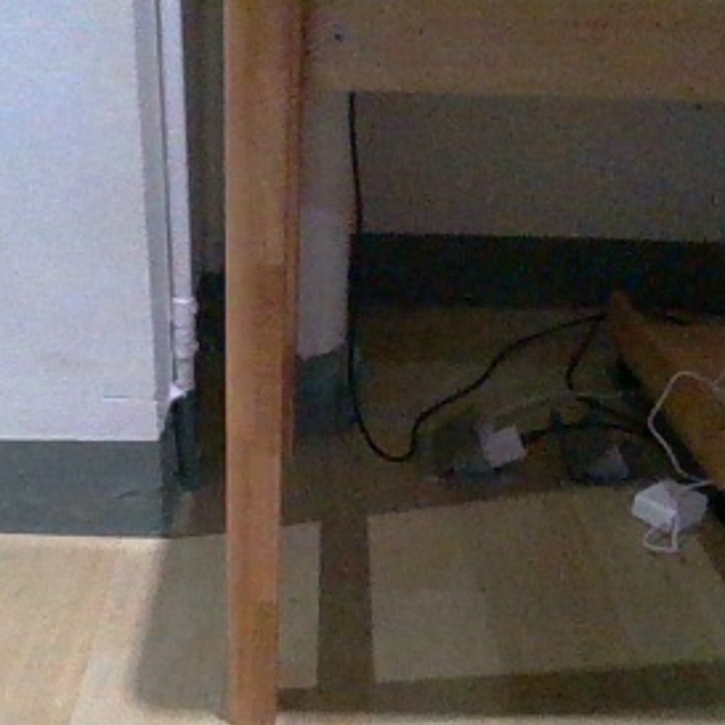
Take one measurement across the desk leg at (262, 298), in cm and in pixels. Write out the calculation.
True span ≈ 4.2 cm
Edges: (227, 298), (293, 298)
Apparent span = 293 − 227 = 66 px
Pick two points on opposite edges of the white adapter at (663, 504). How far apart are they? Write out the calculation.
True span ≈ 7.3 cm
Edges: (635, 494), (702, 519)
Apparent span = √((702 − 635)² + (519 − 494)²) = 72 px
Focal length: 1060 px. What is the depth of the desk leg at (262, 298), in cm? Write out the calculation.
Depth = focal length × true span / apparent span = 1060 × 4.2 / 66 = 67.5 cm
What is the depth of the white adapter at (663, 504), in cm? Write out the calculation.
Depth = focal length × true span / apparent span = 1060 × 7.3 / 72 = 107.5 cm
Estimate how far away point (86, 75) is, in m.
0.915
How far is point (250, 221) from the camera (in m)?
0.642
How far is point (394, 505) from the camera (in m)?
1.133
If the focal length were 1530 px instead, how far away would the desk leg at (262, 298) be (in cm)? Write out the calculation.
Depth = focal length × true span / apparent span = 1530 × 4.2 / 66 = 97.4 cm
